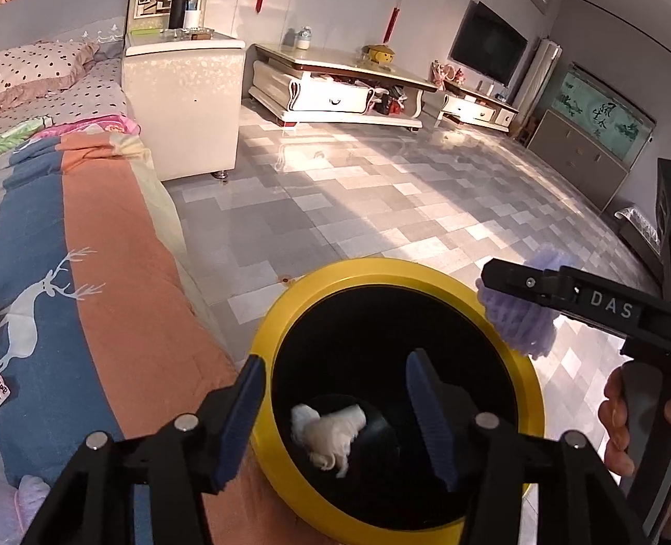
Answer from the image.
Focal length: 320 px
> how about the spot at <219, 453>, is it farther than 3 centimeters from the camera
Yes
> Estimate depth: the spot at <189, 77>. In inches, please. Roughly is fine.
35
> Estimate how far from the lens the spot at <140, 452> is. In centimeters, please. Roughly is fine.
6
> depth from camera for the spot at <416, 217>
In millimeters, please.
1479
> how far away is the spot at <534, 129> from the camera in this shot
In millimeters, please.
3798
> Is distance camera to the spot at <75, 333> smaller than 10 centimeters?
No
